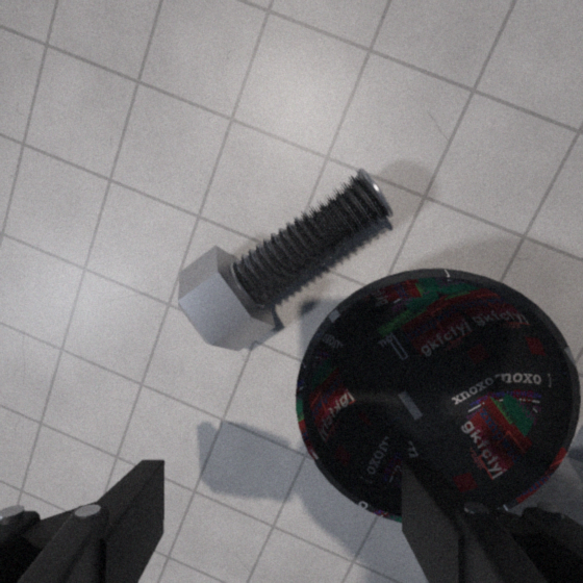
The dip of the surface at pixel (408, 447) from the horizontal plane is 51°.
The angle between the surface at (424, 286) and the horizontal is 57°.
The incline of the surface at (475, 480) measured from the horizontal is 72°.
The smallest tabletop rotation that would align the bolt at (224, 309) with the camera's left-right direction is 36°.
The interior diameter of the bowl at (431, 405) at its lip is 8.0 cm.
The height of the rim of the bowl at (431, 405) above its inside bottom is 2.9 cm.
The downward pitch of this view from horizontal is 78°.
